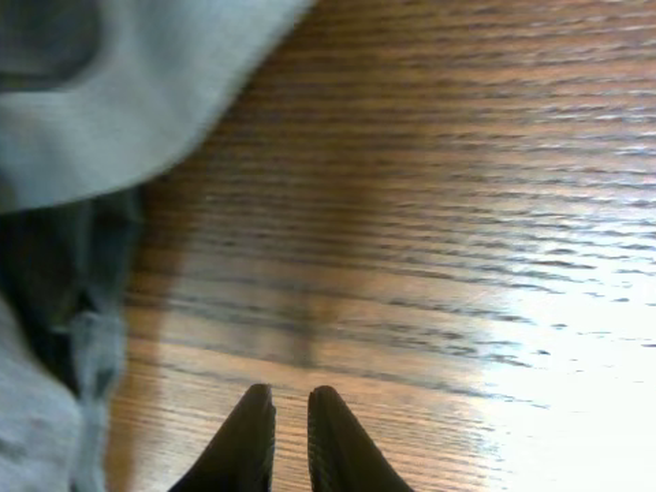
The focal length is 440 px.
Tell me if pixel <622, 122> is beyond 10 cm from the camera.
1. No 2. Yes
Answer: 1. No
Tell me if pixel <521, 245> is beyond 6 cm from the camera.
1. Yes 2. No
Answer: 1. Yes
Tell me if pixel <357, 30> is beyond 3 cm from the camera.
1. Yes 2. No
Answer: 1. Yes
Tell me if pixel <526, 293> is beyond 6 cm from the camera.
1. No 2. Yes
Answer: 2. Yes
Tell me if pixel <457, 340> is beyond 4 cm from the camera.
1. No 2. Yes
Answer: 2. Yes
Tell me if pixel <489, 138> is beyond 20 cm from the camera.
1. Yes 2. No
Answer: 2. No
